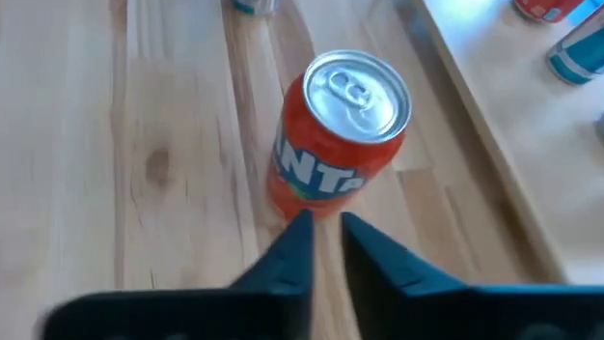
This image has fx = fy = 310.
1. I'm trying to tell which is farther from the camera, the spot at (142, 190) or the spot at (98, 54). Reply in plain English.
The spot at (98, 54), it's more distant.
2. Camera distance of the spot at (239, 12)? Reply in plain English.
0.33 m.
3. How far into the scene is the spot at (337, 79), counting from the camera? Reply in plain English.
I'd estimate 0.15 m.
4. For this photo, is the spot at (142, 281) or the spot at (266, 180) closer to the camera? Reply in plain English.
The spot at (142, 281), by the look of it.
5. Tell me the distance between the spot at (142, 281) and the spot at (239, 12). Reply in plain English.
Best guess: 0.27 m.
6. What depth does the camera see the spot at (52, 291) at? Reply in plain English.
It's about 0.19 m away.
